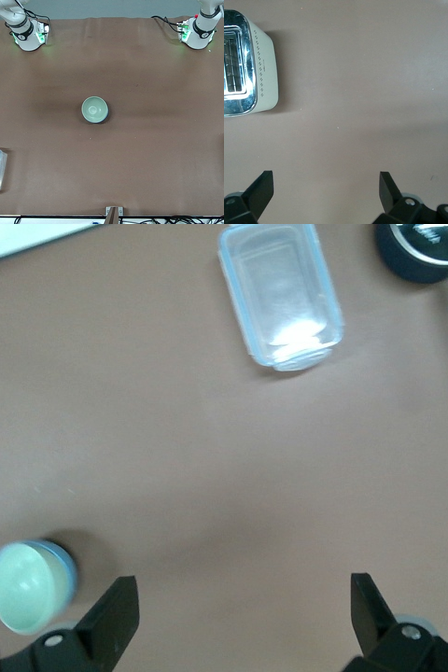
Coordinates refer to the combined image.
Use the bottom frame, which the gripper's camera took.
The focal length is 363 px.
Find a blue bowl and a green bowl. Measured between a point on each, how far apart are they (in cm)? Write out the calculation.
Blue bowl: pixel (62, 554), depth ≈ 58.1 cm
Green bowl: pixel (23, 586), depth ≈ 58.3 cm
Difference in the image plane ≈ 8.4 cm
Depth difference = 58.3 − 58.1 = 0.2 cm
Total distance = √(difference in the image plane² + depth difference²) = √(8.4² + 0.2²) = 8.4 cm
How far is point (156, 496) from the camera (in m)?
0.61
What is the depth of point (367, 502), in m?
0.60
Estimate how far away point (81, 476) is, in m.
0.61
